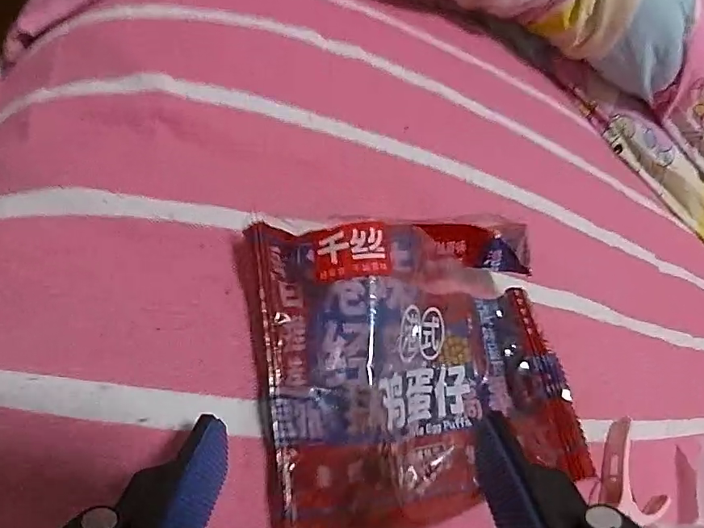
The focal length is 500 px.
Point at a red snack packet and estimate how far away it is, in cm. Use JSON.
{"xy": [387, 349], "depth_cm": 14.7}
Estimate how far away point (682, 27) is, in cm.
30.9
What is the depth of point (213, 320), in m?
0.142
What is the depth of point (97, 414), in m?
0.117
